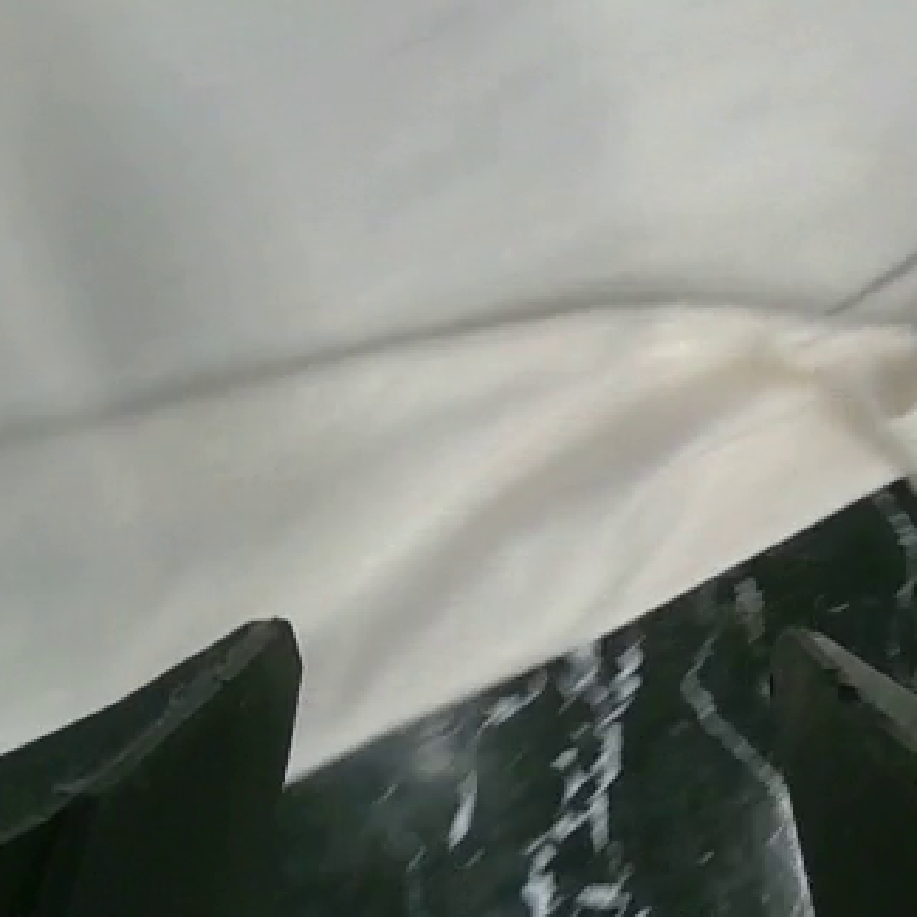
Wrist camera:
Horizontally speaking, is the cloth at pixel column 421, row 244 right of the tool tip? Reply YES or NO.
NO.
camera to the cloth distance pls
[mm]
Approx. 259 mm.
